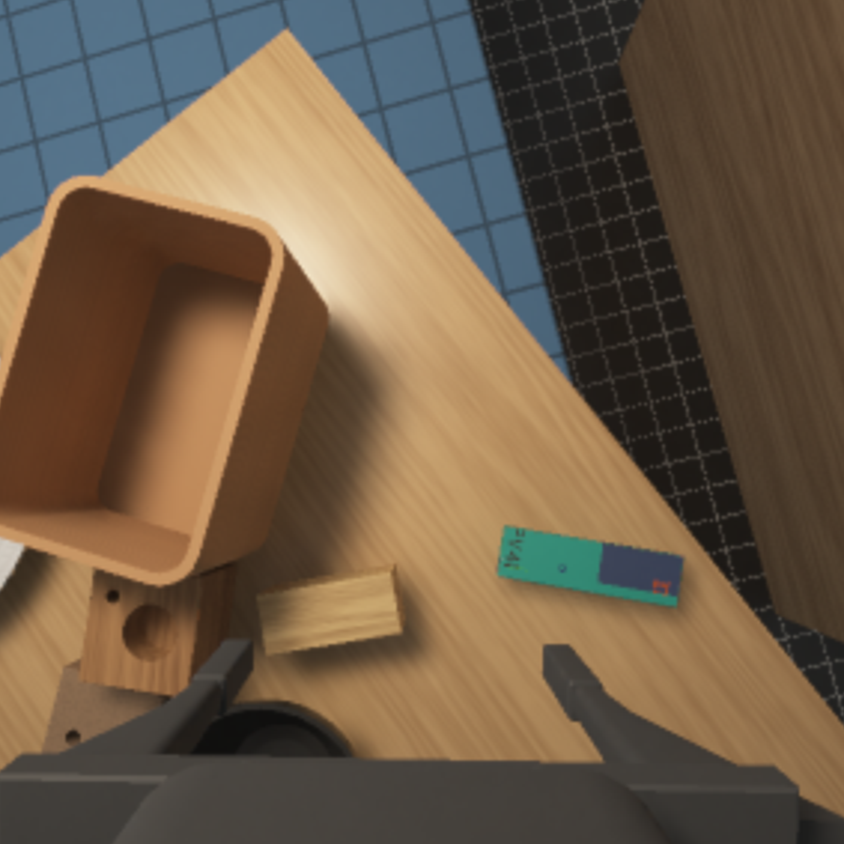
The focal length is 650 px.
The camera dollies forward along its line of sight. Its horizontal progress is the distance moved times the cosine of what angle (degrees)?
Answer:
85°
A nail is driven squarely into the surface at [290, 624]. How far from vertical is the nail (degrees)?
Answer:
0°
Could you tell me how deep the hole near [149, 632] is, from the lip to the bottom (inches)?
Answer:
0.9 inches
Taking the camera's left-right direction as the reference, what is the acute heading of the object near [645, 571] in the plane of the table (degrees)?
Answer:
9°
